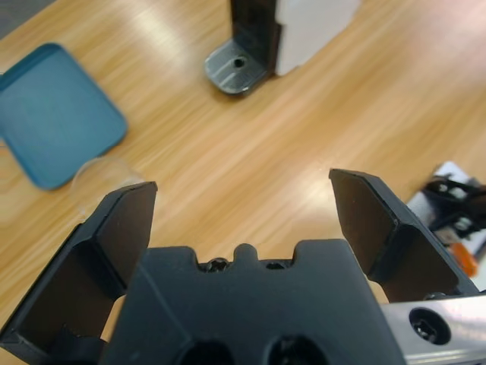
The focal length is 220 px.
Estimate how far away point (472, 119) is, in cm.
36.0
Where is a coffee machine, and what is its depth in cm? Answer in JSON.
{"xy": [310, 26], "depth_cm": 31.0}
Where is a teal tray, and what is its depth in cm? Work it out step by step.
Location: (53, 132)
Opposite edges: (9, 146), (94, 82)
Size in pixels = sqrt((94 - 9)^2 + (146 - 82)^2) = 106 px
Physical size: about 16.7 cm
Depth = focal length * physical size / size in pixels = 220 * 16.7 / 106 = 34.7 cm
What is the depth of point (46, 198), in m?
0.332
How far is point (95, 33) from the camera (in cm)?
38.7
